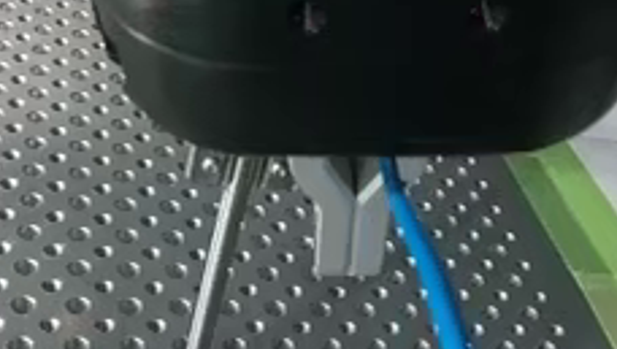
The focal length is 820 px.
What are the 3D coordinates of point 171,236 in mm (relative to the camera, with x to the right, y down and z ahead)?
(-61, 28, 362)

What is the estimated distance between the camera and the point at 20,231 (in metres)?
0.341

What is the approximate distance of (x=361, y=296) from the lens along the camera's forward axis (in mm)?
357

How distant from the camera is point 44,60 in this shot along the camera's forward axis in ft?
1.432

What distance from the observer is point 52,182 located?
367mm

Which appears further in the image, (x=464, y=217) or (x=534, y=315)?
(x=464, y=217)

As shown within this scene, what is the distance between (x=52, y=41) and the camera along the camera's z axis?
1.483ft

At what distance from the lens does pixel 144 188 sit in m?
0.379

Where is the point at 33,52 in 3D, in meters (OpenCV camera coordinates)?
(-0.148, -0.065, 0.444)

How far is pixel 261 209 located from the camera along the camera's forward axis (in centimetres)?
38.8

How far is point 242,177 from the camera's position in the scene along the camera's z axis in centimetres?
23.1

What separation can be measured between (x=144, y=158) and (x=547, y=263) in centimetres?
20.4

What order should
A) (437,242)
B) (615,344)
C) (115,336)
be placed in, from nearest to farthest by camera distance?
1. (115,336)
2. (615,344)
3. (437,242)

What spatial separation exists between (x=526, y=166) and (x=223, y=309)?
0.213 meters

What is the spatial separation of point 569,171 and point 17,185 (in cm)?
29.9

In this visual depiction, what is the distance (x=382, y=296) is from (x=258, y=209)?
72mm

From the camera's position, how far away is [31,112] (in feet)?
1.316

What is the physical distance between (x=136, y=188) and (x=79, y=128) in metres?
0.048

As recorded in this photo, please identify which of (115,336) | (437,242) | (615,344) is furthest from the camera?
(437,242)

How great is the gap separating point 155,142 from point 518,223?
189mm

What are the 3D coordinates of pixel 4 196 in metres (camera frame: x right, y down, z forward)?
(-0.132, 0.009, 0.353)

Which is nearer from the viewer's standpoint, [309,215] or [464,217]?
[309,215]
